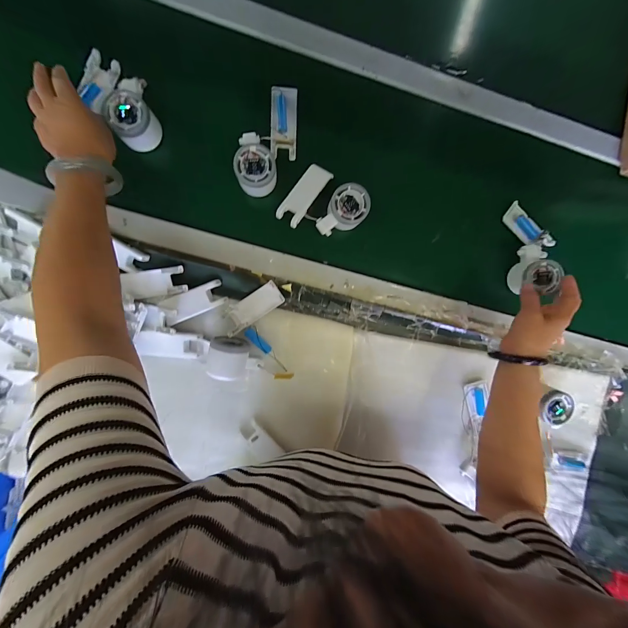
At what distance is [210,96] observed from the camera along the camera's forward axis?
0.441m

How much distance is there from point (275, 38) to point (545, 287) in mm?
580

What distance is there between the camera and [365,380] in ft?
1.607

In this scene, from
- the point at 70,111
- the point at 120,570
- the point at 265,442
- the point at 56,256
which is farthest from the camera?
the point at 265,442

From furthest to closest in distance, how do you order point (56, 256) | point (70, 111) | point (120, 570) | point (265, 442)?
point (265, 442)
point (70, 111)
point (56, 256)
point (120, 570)

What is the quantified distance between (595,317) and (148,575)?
1.485 metres

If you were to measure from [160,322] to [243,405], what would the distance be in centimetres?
18.5

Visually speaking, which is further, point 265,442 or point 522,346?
point 265,442

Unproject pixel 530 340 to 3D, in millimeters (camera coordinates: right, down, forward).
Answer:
(292, 36, 380)

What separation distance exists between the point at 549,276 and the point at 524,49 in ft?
1.548

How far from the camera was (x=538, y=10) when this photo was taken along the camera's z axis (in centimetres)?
51.5

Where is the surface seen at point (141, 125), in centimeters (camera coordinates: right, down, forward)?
(-23.9, -26.0, 38.9)

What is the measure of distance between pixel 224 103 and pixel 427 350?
0.529m

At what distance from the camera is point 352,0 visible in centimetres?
57.3

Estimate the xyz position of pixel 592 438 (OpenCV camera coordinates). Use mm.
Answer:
(521, 232, 526)

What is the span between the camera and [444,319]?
0.484 meters

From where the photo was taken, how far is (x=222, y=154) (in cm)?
47.3

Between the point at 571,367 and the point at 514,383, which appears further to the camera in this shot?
the point at 571,367

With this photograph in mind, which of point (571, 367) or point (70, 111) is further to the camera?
point (571, 367)

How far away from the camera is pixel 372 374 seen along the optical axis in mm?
490

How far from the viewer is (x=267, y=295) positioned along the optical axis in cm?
44.3

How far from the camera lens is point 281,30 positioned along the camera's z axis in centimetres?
43.6

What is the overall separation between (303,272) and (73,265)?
291 mm
